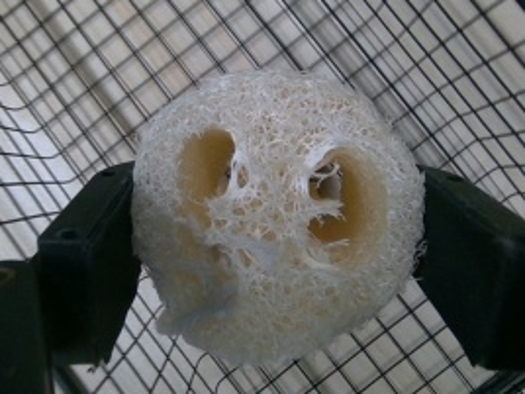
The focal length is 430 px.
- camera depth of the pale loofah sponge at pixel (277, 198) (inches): 3.1
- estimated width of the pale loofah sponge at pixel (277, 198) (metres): 0.058
